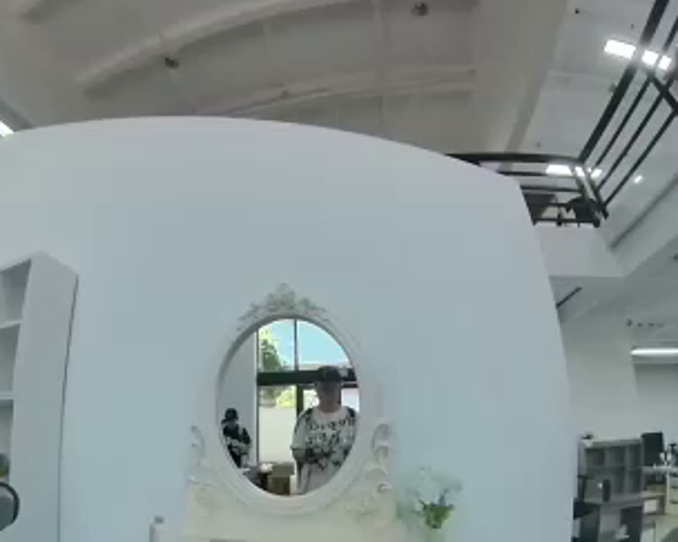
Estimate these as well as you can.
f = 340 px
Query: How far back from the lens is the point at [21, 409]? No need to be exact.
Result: 79 centimeters
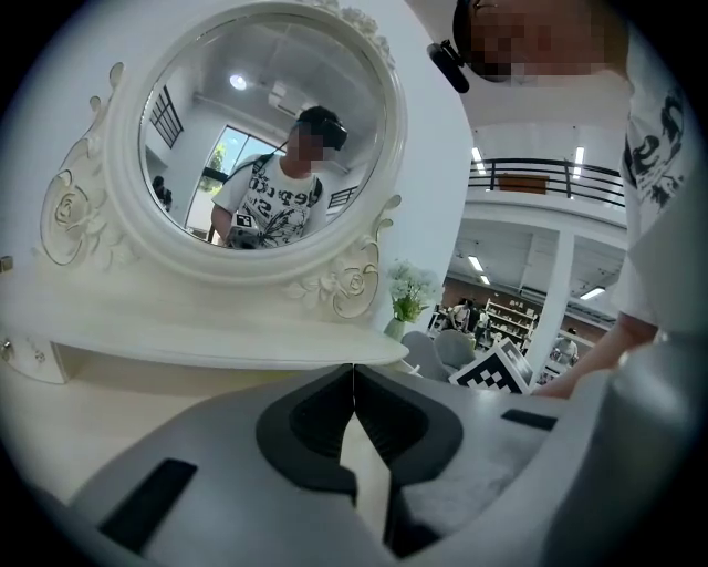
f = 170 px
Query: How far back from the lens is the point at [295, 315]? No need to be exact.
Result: 30 centimeters
